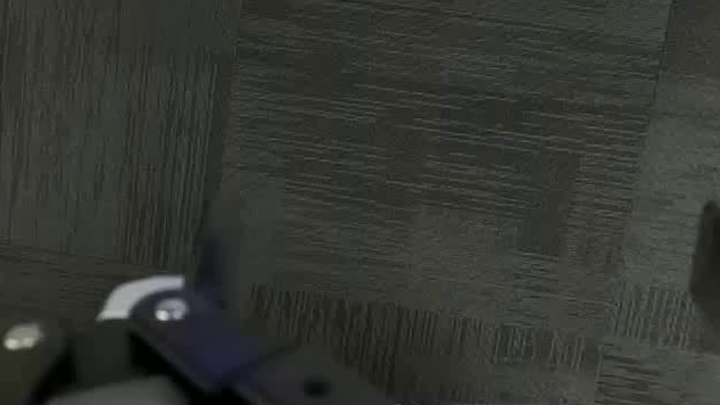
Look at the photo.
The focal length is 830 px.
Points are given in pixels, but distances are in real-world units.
line length point (528, 337) to point (706, 42): 0.5 metres
viewer distance to point (33, 133): 1.3 metres
farther one between point (191, 307) and point (377, 204): point (377, 204)
lens-to-point (528, 337) distance: 1.3 metres
point (655, 23) depth (from camera): 1.2 metres
